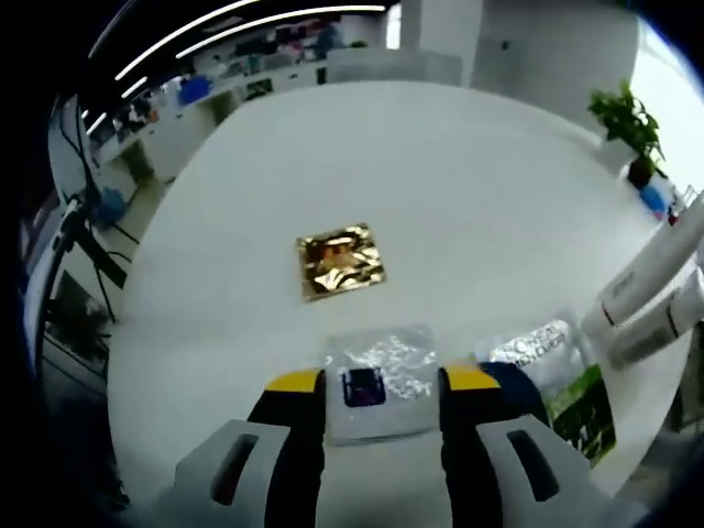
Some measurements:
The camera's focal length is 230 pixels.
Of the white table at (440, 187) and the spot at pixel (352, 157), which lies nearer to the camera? white table at (440, 187)
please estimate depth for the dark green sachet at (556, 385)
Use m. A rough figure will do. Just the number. 0.12
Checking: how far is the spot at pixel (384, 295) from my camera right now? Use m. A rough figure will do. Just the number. 0.17
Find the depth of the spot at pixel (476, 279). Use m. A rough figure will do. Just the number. 0.17
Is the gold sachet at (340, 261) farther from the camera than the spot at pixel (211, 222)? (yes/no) No
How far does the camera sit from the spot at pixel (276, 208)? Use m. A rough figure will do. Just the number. 0.22
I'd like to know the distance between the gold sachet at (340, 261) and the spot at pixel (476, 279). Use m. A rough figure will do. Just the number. 0.11
